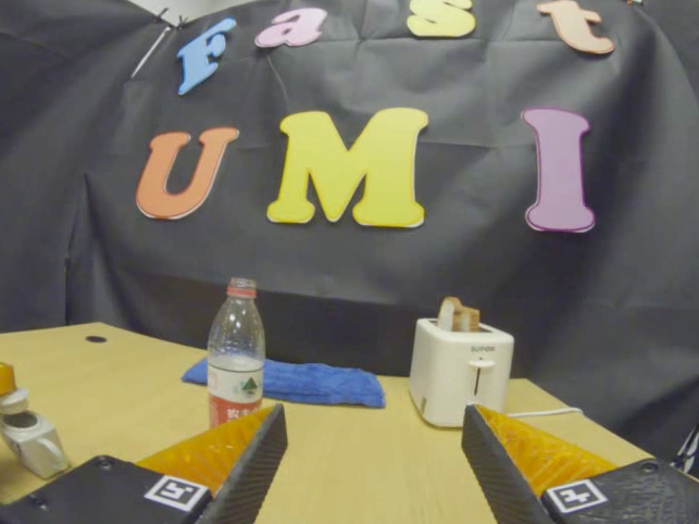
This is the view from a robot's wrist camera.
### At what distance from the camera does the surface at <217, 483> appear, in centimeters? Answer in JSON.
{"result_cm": 8.1}

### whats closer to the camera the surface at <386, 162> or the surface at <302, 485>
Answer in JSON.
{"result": "surface at <302, 485>"}

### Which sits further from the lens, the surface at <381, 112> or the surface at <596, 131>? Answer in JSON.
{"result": "surface at <381, 112>"}

